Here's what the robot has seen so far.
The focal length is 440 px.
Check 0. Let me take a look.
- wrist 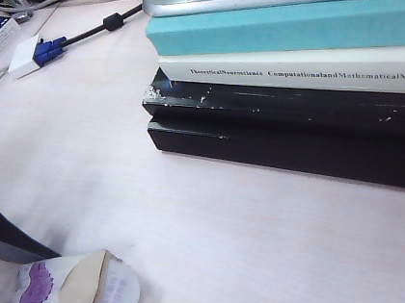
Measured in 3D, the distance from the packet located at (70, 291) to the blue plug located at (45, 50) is 35.8 cm.
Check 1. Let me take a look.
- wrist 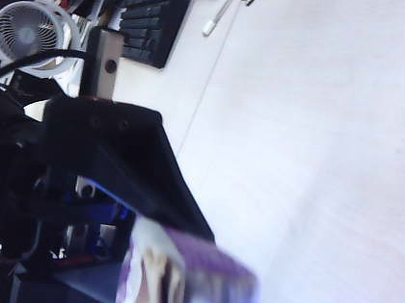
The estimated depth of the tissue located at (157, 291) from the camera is 10.7 cm.
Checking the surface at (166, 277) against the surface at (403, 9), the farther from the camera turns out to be the surface at (403, 9).
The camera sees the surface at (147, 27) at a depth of 78.8 cm.
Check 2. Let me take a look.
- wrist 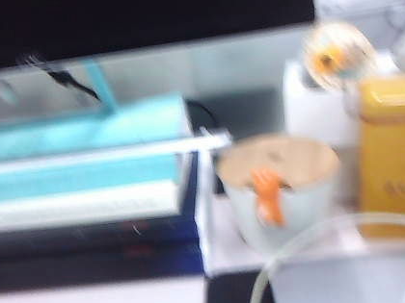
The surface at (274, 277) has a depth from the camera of 33.3 cm.
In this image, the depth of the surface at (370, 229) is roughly 39.5 cm.
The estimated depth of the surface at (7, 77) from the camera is 54.7 cm.
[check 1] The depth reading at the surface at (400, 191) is 26.2 cm.
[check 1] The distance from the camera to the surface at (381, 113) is 29.4 cm.
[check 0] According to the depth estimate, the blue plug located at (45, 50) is 54.6 cm from the camera.
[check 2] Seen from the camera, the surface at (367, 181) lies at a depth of 37.8 cm.
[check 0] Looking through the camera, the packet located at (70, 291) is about 28.4 cm away.
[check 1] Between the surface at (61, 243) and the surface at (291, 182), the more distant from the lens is the surface at (291, 182).
